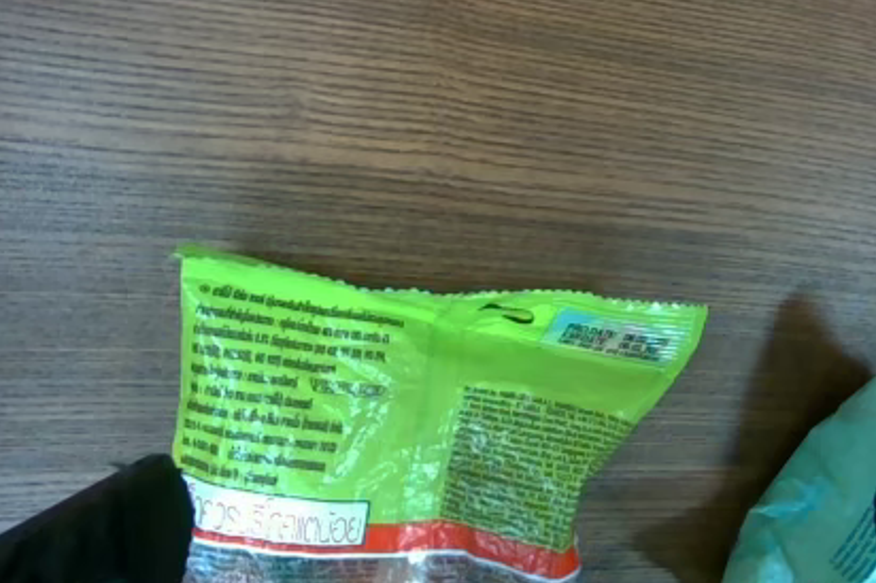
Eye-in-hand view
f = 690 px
Relative to the green snack bag at (405, 418), the pale teal plastic packet is on the right in the image.
In image terms, the vertical direction the pale teal plastic packet must move to reach the green snack bag at (405, 418) is up.
